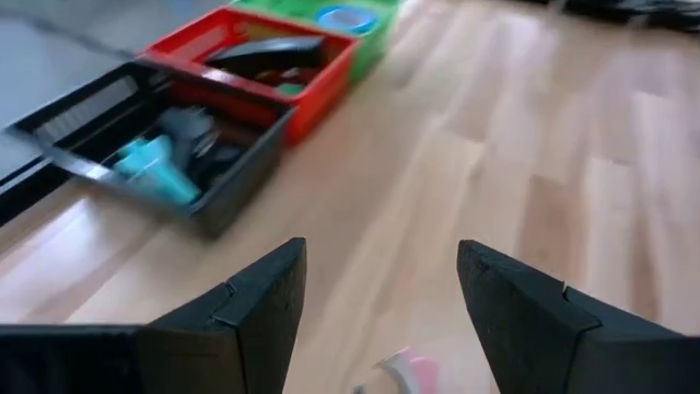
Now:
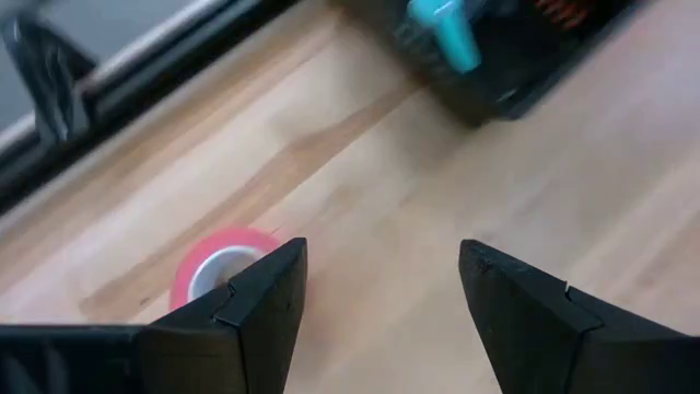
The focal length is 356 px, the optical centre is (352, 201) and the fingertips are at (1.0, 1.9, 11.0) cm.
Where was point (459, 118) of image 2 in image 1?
[199, 236]
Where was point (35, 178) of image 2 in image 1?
out of view
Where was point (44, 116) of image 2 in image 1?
out of view
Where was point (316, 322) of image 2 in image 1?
out of view
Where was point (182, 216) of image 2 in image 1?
out of view
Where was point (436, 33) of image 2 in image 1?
[155, 181]
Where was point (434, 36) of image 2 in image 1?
[154, 184]
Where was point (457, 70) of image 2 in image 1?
[182, 203]
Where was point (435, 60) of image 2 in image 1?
[163, 201]
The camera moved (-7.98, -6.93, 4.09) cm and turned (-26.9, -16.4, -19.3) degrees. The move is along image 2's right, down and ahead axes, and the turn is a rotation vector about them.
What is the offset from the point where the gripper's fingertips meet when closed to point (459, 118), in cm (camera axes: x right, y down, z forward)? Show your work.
Same point in image 1: (199, 236)
Lens distortion: small
Corrected for the turn = (199, 236) rotated by (26.9, 16.4, 19.3) degrees = (326, 30)
Disparity in x = 326 − 459 = -133 px
Pixels from centre = 326 − 352 = -26 px
Depth = (focal length × move right − pixels from centre × move ahead) / disparity = (356 × (-7.98) − (-26) × 4.09) / (-133) = (-2840.88 − (-106.34)) / (-133) = -2734.54 / (-133) = 20.6 cm
Right of the camera = (x − centre x) × depth / focal length = (459 − 352) × 20.6 / 356 = 6.2 cm
Down from the camera = (y − centre y) × depth / focal length = (118 − 201) × 20.6 / 356 = -4.8 cm
From the fingertips = (right, down, depth) − fingertips = (6.2, -4.8, 20.6) − (1.0, 1.9, 11.0) = (5.2, -6.7, 9.6) cm
Would closing now pinch that exact spot? no
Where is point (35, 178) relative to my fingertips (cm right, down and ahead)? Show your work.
Same point in image 1: out of view, so can't triangulate
Depth by eye ≈ 19.8 cm
Right of the camera ≈ -17.9 cm
Down from the camera ≈ -1.3 cm
From the fingertips = (right, down, depth) − fingertips = (-17.9, -1.3, 19.8) − (1.0, 1.9, 11.0) = (-18.9, -3.2, 8.8) cm
Would closing now pinch that exact spot? no
